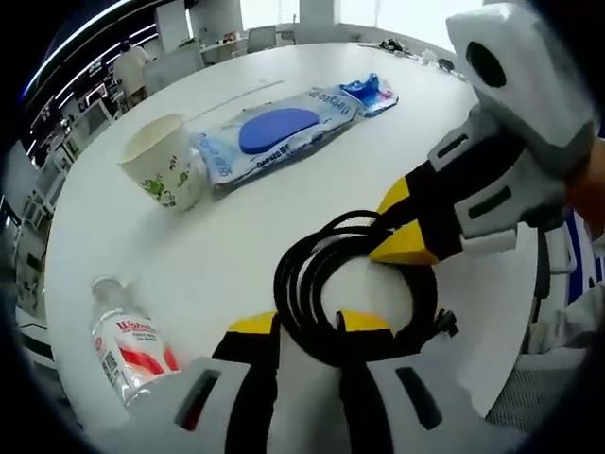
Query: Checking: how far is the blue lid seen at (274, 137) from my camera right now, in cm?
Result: 20.8 cm
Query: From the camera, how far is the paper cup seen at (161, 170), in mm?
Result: 123 mm
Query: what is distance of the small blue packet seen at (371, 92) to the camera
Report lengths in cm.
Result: 29.3 cm
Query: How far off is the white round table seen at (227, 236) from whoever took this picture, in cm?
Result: 15.6 cm
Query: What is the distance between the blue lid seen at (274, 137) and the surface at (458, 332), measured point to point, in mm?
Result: 262 mm
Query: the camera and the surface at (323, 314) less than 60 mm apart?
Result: no
